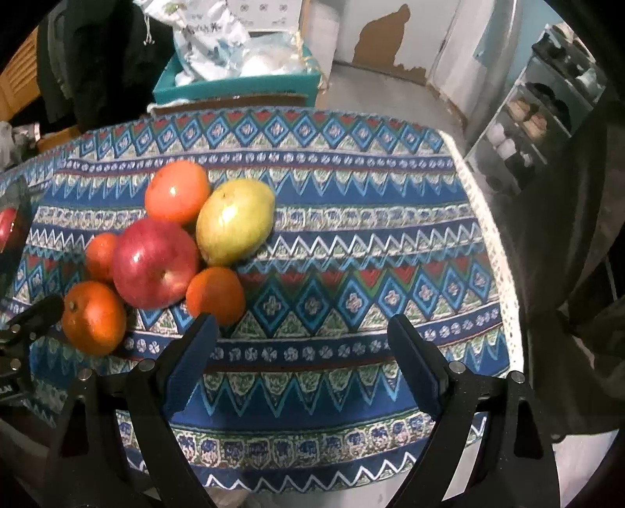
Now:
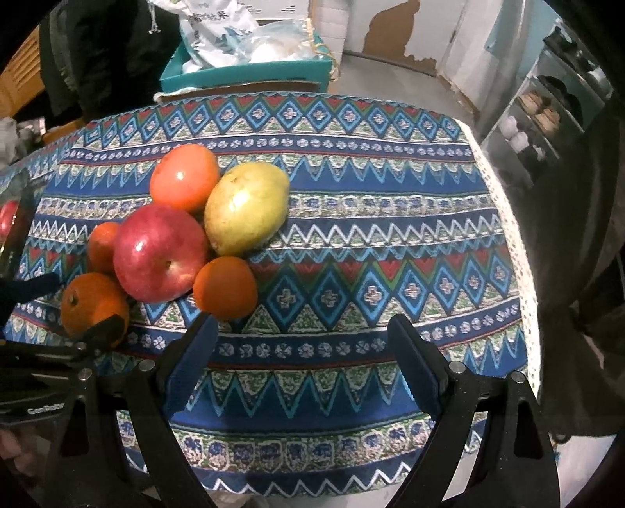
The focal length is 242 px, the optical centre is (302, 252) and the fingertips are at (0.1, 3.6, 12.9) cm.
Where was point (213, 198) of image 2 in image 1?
[204, 213]
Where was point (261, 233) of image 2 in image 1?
[247, 246]
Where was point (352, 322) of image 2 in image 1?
[334, 328]
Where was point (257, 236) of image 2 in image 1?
[244, 249]
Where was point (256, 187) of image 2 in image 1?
[243, 203]
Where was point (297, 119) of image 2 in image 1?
[283, 135]
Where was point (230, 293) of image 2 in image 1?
[220, 300]
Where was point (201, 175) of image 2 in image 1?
[193, 191]
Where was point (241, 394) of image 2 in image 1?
[231, 394]
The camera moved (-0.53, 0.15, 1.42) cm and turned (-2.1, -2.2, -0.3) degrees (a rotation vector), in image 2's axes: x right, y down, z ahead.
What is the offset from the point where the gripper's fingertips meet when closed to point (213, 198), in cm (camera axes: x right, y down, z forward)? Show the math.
In image 1: (204, 213)
Lens distortion: small
Corrected for the turn = (204, 213) rotated by (2.1, 2.2, 0.3) degrees = (214, 204)
Shift in y = 204 - 198 = 6 px, too small to triangulate
Estimated depth ≈ 15.7 cm
Right of the camera ≈ -6.1 cm
Down from the camera ≈ -3.8 cm
Offset = (right, down, depth) - fingertips = (-6.1, -3.8, 15.7) - (0.1, 3.6, 12.9) = (-6.2, -7.4, 2.8) cm
Would the fingertips close on that exact spot? no
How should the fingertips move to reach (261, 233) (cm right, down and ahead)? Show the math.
In image 1: (247, 246)
Lens distortion: small
Corrected for the turn = (247, 246) rotated by (2.1, 2.2, 0.3) degrees = (257, 237)
Shift in x = 257 - 261 = -4 px, too small to triangulate
Estimated depth ≈ 16.4 cm
Right of the camera = (x - centre x) * depth / focal length = (261 - 302) * 16.4 / 242 = -2.8 cm
Down from the camera = (y - centre y) * depth / focal length = (233 - 252) * 16.4 / 242 = -1.3 cm
Offset = (right, down, depth) - fingertips = (-2.8, -1.3, 16.4) - (0.1, 3.6, 12.9) = (-2.9, -4.9, 3.5) cm
Would the fingertips close on that exact spot? no
